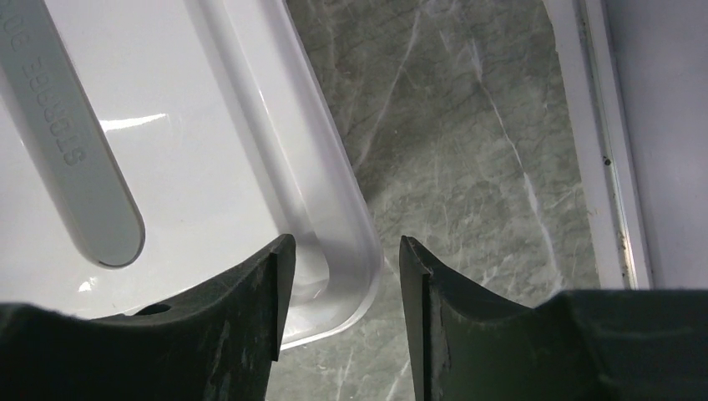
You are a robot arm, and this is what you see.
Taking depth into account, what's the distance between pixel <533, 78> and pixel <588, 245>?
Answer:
13.7 cm.
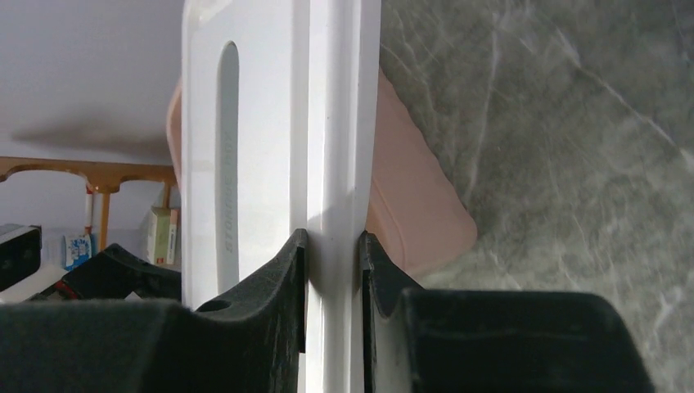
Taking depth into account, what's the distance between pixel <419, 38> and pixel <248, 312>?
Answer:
31.9 cm.
